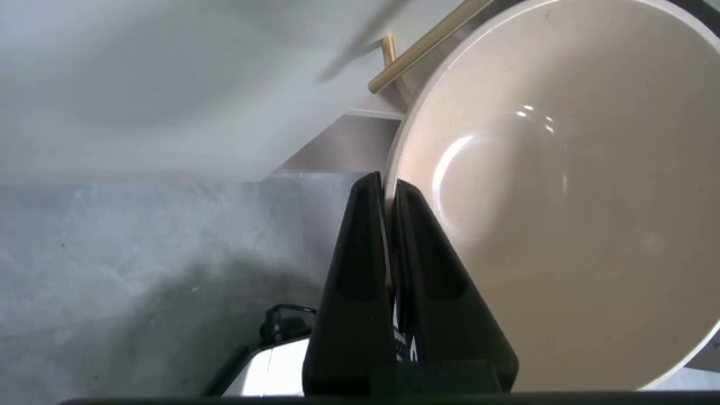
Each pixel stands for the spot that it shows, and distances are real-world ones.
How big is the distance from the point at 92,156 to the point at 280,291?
473 mm

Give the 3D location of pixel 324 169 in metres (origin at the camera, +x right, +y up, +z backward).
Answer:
(-0.073, 0.073, -0.778)

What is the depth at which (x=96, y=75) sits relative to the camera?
270 mm

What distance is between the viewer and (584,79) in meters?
0.14

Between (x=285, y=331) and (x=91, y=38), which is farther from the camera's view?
(x=285, y=331)

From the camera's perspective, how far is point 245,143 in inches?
18.92

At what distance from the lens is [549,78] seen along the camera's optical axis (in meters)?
0.14

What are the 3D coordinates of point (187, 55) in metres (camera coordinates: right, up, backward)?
(-0.122, 0.105, -0.262)

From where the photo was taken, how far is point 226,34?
24.4 cm

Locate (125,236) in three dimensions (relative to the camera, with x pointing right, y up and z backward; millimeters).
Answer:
(-435, -61, -684)

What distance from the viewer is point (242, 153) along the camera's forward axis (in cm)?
52.5

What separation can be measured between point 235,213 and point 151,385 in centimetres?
35.6

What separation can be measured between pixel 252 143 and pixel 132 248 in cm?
38.5

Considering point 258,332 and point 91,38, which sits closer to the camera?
point 91,38

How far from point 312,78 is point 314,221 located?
1.923 ft

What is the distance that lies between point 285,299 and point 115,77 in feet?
2.06

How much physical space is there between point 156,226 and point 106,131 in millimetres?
381

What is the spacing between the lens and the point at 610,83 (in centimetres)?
13.7

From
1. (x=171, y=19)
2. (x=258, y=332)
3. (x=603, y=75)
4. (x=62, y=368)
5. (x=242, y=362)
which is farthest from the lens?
(x=258, y=332)

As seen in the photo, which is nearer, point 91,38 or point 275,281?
point 91,38

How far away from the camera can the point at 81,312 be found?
2.090 ft

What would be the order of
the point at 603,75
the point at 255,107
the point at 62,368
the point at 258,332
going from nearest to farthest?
the point at 603,75 < the point at 255,107 < the point at 62,368 < the point at 258,332

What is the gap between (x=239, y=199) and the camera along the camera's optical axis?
800 mm
